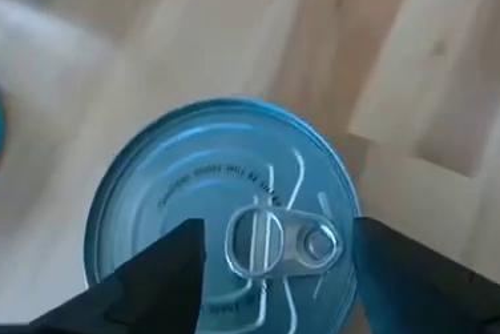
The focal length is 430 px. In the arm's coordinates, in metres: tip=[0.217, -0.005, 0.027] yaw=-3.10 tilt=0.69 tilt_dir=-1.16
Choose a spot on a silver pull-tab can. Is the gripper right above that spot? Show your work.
Silver pull-tab can: pixel (221, 234)
Going straight down, the gripper lands at: (289, 242)
Error right in the picture: about -0.020 m
Error up in the picture: about 0.003 m
Picture right, in the arm's axes = (cos(yaw), sin(yaw)) = (cos(-3.10), sin(-3.10)) = (-0.999, -0.042)
Picture up, in the arm's axes = (-sin(yaw), cos(yaw)) = (0.042, -0.999)
Move = error right * picture right + error up * picture up = -0.020 * (-0.999, -0.042) + 0.003 * (0.042, -0.999) = (0.020, -0.002) m
New position = tip + move = (0.217, -0.005) + (0.020, -0.002) = (0.237, -0.007) m
Length of the move = sqrt(0.020^2 + (-0.002)^2) = 0.02010 m
Lined up (within 0.02 m)? 0.02010 >= 0.02, so no
